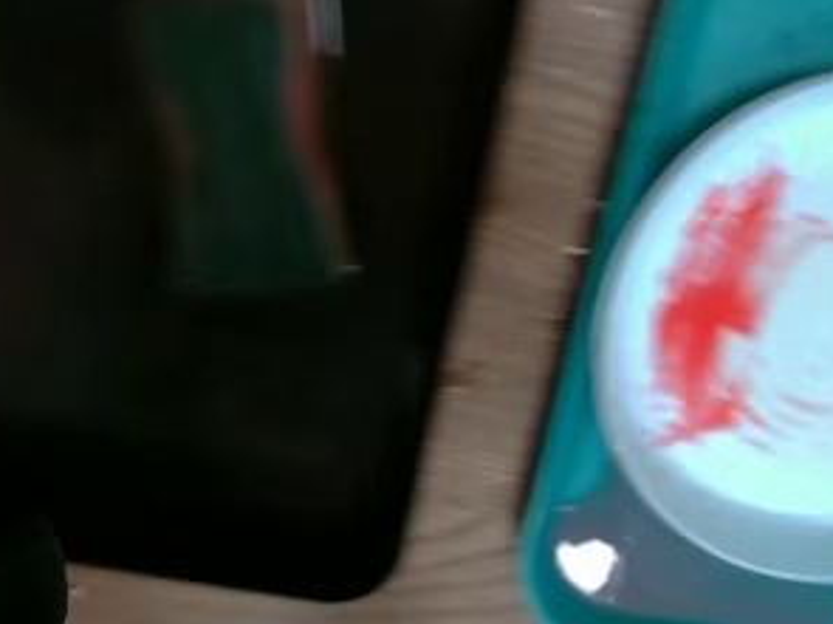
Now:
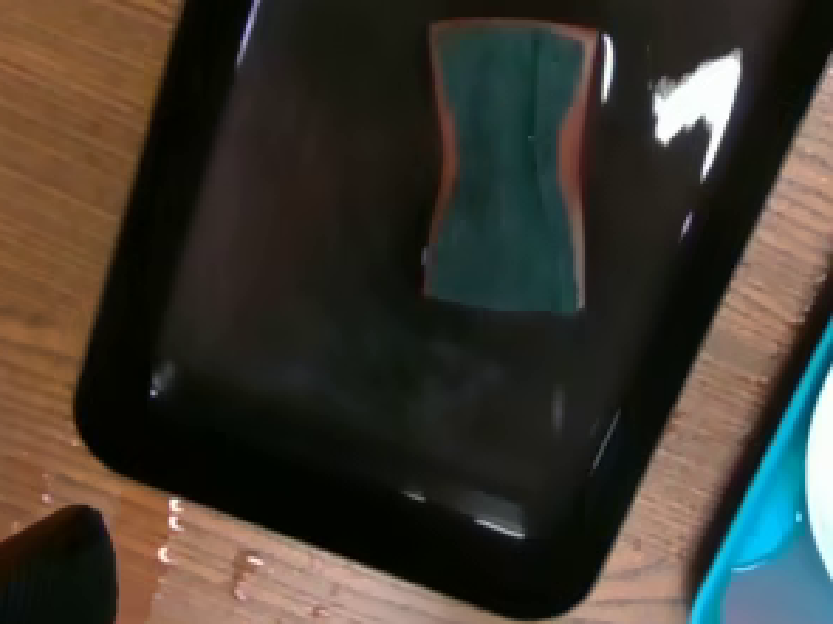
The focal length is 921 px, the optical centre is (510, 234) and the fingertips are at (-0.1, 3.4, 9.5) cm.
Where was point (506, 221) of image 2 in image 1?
[244, 200]
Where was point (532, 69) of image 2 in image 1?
[238, 37]
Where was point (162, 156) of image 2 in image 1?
out of view
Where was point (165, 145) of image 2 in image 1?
out of view
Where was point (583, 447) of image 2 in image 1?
[381, 416]
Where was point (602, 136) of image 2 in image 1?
[338, 93]
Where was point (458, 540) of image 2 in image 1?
[263, 534]
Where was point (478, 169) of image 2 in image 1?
[201, 150]
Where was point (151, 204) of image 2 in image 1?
out of view
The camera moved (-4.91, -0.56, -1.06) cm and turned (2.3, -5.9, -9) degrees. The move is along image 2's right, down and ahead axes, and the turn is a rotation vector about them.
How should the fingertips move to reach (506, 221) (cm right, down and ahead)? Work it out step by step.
Same point in image 1: (244, 200)
Lens distortion: small
With the camera's turn undone = (244, 200) rotated by (-2.3, 5.9, 9) degrees = (350, 204)
Parallax in x = 350 − 506 = -156 px
Pixels from centre = 350 − 510 = -160 px
Depth = (focal length × move right − pixels from centre × move ahead) ÷ parallax = (921 × (-4.91) − (-160) × (-1.06)) ÷ (-156) = (-4522.11 − 169.6) ÷ (-156) = -4691.71 ÷ (-156) = 30.1 cm
Right of the camera = (x − centre x) × depth ÷ focal length = (506 − 510) × 30.1 ÷ 921 = -0.1 cm
Down from the camera = (y − centre y) × depth ÷ focal length = (221 − 234) × 30.1 ÷ 921 = -0.4 cm
From the fingertips = (right, down, depth) − fingertips = (-0.1, -0.4, 30.1) − (-0.1, 3.4, 9.5) = (0.0, -3.8, 20.6) cm
If I closed now, would that point be between the fingertips? no
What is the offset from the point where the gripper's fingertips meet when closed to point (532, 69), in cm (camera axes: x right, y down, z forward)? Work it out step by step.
Same point in image 1: (238, 37)
Lens distortion: small
With the camera's turn undone = (238, 37) rotated by (-2.3, 5.9, 9) degrees = (370, 48)
Parallax in x = 370 − 532 = -162 px
Pixels from centre = 370 − 510 = -140 px
Depth = (focal length × move right − pixels from centre × move ahead) ÷ parallax = (921 × (-4.91) − (-140) × (-1.06)) ÷ (-162) = (-4522.11 − 148.4) ÷ (-162) = -4670.51 ÷ (-162) = 28.8 cm
Right of the camera = (x − centre x) × depth ÷ focal length = (532 − 510) × 28.8 ÷ 921 = 0.7 cm
Down from the camera = (y − centre y) × depth ÷ focal length = (69 − 234) × 28.8 ÷ 921 = -5.2 cm
From the fingertips = (right, down, depth) − fingertips = (0.7, -5.2, 28.8) − (-0.1, 3.4, 9.5) = (0.8, -8.6, 19.3) cm
If I closed now, would that point be between the fingertips? no
